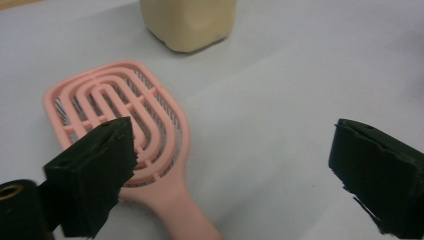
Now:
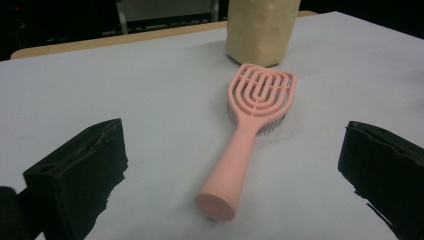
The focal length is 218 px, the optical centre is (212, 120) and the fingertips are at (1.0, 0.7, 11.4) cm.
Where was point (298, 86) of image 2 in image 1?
[252, 78]
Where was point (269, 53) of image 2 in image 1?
[205, 27]
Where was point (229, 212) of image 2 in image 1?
out of view
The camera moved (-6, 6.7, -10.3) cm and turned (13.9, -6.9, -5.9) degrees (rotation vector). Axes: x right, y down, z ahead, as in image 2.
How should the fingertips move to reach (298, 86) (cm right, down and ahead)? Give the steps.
Match in image 1: (252, 78)
Lens distortion: small
Without the rotation = (252, 78) rotated by (-13.9, 6.9, 5.9) degrees = (281, 137)
Disparity in y = 137 - 86 = 51 px
Pixels from centre = 137 - 120 = 17 px
Depth = (focal length * move down - pixels from centre * move ahead) / disparity = (218 * 6.7 - 17 * (-10.3)) / 51 = (1460.6 - (-175.1)) / 51 = 1635.7 / 51 = 32.1 cm
Right of the camera = (x - centre x) * depth / focal length = (298 - 212) * 32.1 / 218 = 12.7 cm
Down from the camera = (y - centre y) * depth / focal length = (86 - 120) * 32.1 / 218 = -5.0 cm
From the fingertips = (right, down, depth) - fingertips = (12.7, -5.0, 32.1) - (1.0, 0.7, 11.4) = (11.7, -5.7, 20.7) cm
If I closed now, would that point be between the fingertips? no
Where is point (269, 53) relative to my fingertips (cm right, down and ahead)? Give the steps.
Match in image 1: (205, 27)
Lens distortion: small
Without the rotation = (205, 27) rotated by (-13.9, 6.9, 5.9) degrees = (237, 85)
Disparity in x = 237 - 269 = -32 px
Pixels from centre = 237 - 212 = 25 px
Depth = (focal length * move right - pixels from centre * move ahead) / disparity = (218 * (-6) - 25 * (-10.3)) / (-32) = (-1308 - (-257.5)) / (-32) = -1050.5 / (-32) = 32.8 cm
Right of the camera = (x - centre x) * depth / focal length = (269 - 212) * 32.8 / 218 = 8.6 cm
Down from the camera = (y - centre y) * depth / focal length = (53 - 120) * 32.8 / 218 = -10.1 cm
From the fingertips = (right, down, depth) - fingertips = (8.6, -10.1, 32.8) - (1.0, 0.7, 11.4) = (7.6, -10.8, 21.4) cm
If I closed now, would that point be between the fingertips? no
